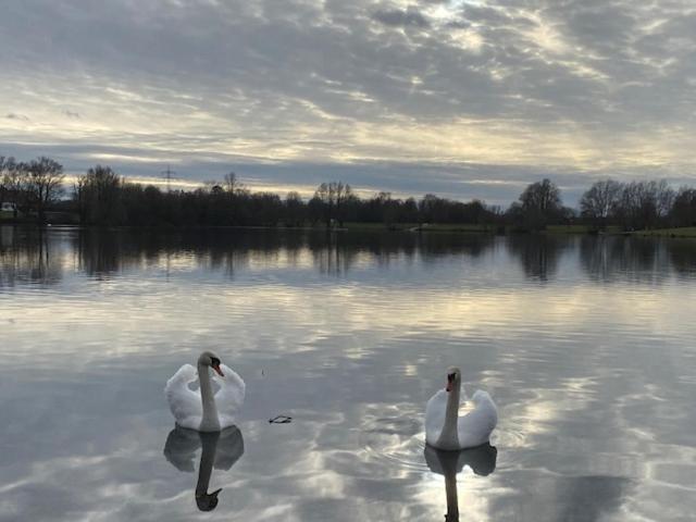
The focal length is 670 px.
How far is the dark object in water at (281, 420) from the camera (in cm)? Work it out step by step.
Edges: (268, 420), (292, 419)
Actual span ≈ 31.9 cm
Span in the image = √((292 - 268)² + (420 - 419)²) = 24 px
Distance = focal length · actual span / span in the image = 670 · 31.9 / 24 = 890.5 cm
